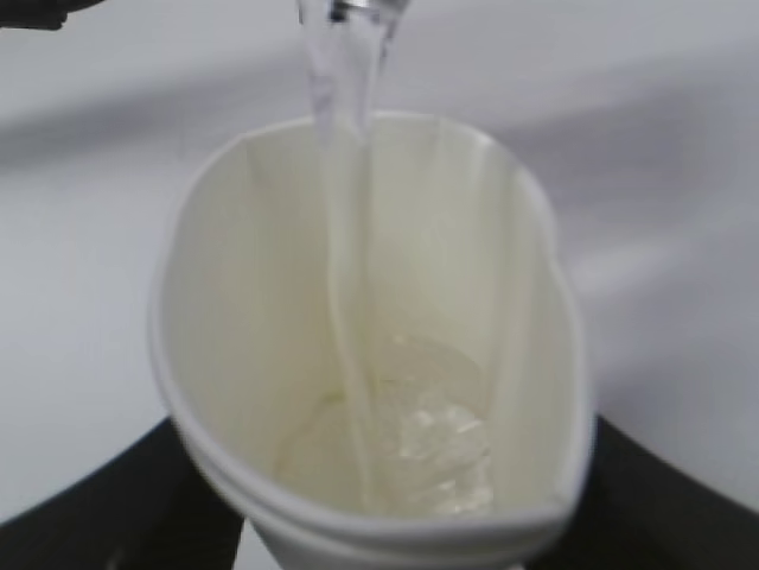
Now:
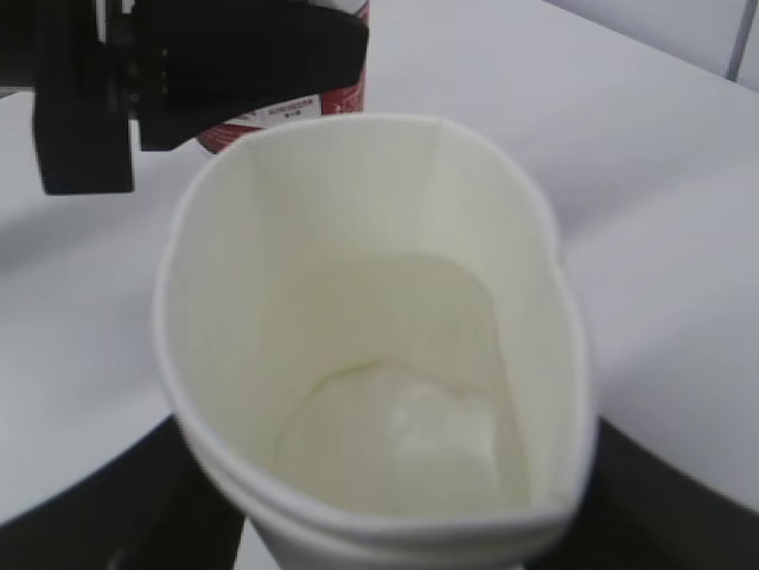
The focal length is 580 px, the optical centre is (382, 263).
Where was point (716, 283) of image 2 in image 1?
out of view
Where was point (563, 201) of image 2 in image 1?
[713, 171]
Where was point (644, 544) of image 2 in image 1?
on the gripper
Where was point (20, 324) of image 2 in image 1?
[140, 199]
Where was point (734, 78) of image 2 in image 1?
out of view
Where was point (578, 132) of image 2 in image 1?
[739, 101]
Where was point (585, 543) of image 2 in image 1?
on the gripper
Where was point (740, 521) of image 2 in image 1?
on the gripper
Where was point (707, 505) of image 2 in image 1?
on the gripper
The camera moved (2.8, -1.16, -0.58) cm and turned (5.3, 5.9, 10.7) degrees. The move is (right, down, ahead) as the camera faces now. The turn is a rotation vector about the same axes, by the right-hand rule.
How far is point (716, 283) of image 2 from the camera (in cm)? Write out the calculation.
In image 1: out of view, so can't triangulate
Depth ≈ 27.0 cm
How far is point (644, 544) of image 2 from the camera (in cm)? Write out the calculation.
In image 1: it moves with the camera, so can't triangulate
Depth ≈ 6.7 cm
